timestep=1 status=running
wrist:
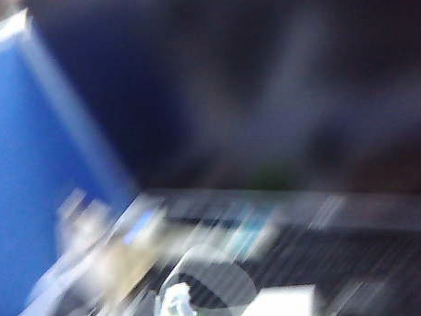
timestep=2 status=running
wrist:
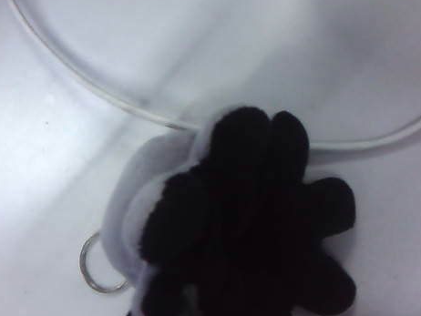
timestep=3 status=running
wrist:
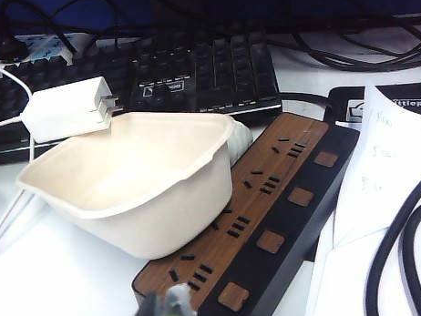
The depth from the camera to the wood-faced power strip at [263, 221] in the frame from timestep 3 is 27 cm.
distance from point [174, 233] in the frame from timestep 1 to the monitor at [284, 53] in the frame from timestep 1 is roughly 42 cm
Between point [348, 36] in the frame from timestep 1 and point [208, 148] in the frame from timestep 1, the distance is 23 cm.
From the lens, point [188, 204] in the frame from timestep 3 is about 23 cm away.
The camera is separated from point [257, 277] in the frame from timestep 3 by 24 cm.
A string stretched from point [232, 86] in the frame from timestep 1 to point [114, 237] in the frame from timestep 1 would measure 33 cm.
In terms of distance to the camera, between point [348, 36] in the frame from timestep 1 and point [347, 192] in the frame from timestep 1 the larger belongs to point [347, 192] in the frame from timestep 1.
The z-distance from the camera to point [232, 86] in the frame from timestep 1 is 44 cm.
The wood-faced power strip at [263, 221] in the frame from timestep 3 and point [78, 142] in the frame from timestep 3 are 18 cm apart.
